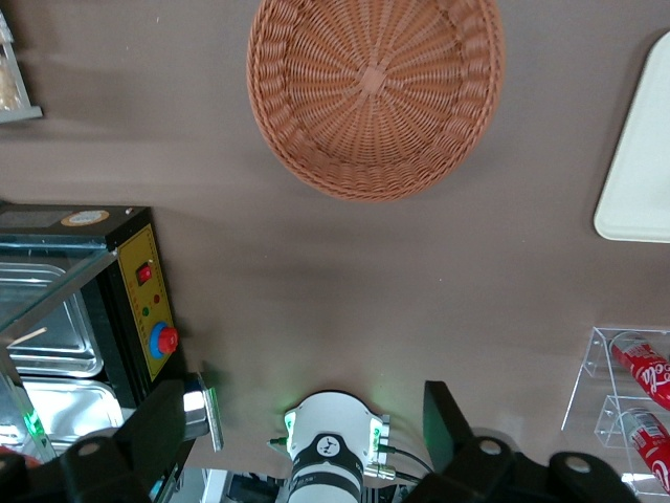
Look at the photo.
Quick one: in the hand's frame, is the basket @ [376, 94] up or down from the tool line, and how far? In m, please. 0.197 m up.
Tell me whether the jaws would still fall short of the basket @ [376, 94] once pushed 0.19 m along their axis. Yes.
Is it a move to the right to line the TCP up with the basket @ [376, 94]? Yes.
